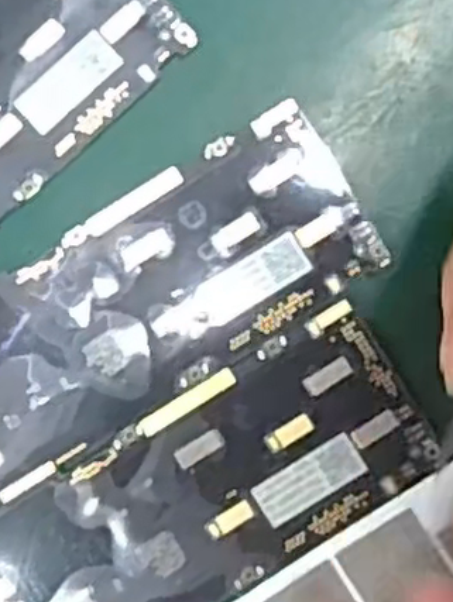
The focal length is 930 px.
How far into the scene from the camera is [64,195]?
21.4cm

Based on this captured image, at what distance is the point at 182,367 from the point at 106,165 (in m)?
0.05

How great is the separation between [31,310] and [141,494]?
4.9 centimetres

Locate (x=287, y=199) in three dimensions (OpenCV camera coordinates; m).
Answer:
(0.014, -0.023, 0.211)

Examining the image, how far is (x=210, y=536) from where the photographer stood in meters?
0.22

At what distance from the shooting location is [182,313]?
0.21 m

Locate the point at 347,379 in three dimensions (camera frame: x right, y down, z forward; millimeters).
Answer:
(28, 18, 213)

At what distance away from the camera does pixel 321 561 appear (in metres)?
0.22

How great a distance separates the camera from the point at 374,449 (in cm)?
21.4

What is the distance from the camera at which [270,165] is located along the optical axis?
211 mm

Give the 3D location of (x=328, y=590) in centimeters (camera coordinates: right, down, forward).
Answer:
(2.3, 6.5, 21.7)

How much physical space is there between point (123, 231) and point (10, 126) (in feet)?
0.12

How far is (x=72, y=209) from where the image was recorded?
0.701 feet

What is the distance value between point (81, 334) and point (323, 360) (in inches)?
2.20

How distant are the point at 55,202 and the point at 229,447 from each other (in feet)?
0.23

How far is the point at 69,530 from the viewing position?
0.22 meters

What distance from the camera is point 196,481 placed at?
0.709 ft
